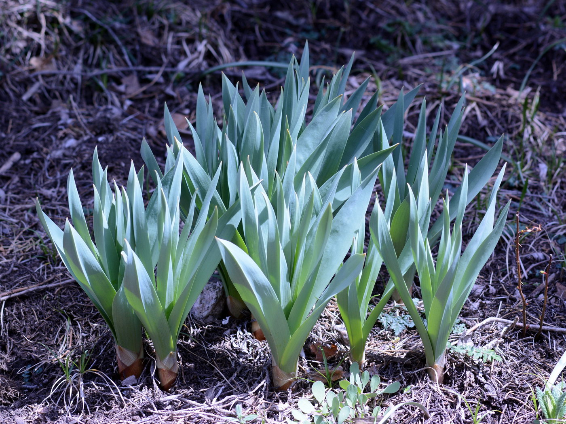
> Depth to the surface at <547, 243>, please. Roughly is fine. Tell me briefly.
Along the camera's viewing axis, the surface at <547, 243> is 97 centimetres out.
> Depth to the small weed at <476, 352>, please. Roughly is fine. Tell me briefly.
Along the camera's viewing axis, the small weed at <476, 352> is 75 centimetres out.
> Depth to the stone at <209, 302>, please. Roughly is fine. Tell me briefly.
Along the camera's viewing axis, the stone at <209, 302> is 84 centimetres out.
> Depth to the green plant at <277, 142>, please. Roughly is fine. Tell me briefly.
Along the camera's viewing axis, the green plant at <277, 142> is 78 centimetres out.
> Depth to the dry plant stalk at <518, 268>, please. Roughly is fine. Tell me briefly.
Along the camera's viewing axis, the dry plant stalk at <518, 268> is 77 centimetres out.
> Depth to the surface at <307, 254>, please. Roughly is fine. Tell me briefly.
Along the camera's viewing axis, the surface at <307, 254> is 70 centimetres out.
